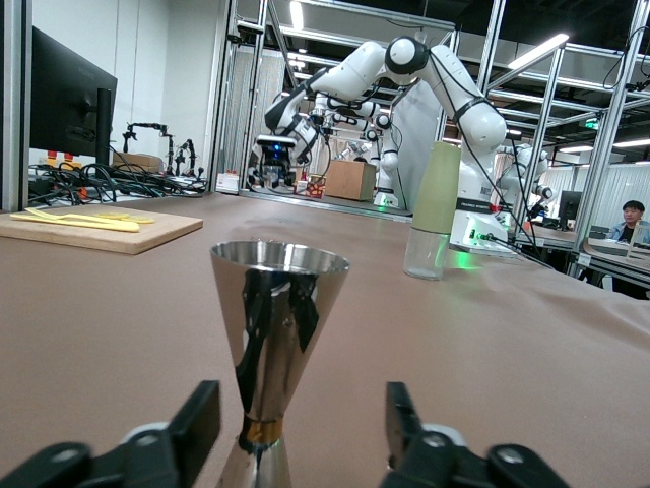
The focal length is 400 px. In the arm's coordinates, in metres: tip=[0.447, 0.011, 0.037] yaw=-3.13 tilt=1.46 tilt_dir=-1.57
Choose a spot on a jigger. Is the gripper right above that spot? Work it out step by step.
Jigger: at (276, 336)
Where the gripper would land: (303, 397)
Error right in the picture ≈ -0.011 m
Error up in the picture ≈ -0.044 m, ignoring height (the point only appears above the landing spot because of the viewpoint)
Picture right, in the arm's axes = (cos(yaw), sin(yaw)) = (cos(-3.13), sin(-3.13)) = (-1.000, -0.012)
Picture up, in the arm's axes = (-sin(yaw), cos(yaw)) = (0.012, -1.000)
Move = error right × picture right + error up × picture up = -0.011 × (-1.000, -0.012) + (-0.044) × (0.012, -1.000) = (0.010, 0.044) m
New position = tip + move = (0.447, 0.011) + (0.010, 0.044) = (0.457, 0.055) m
Distance to move = √(0.010² + 0.044²) = 0.045 m
Lined up (within 0.02 m)? 0.045 ≥ 0.02, so no
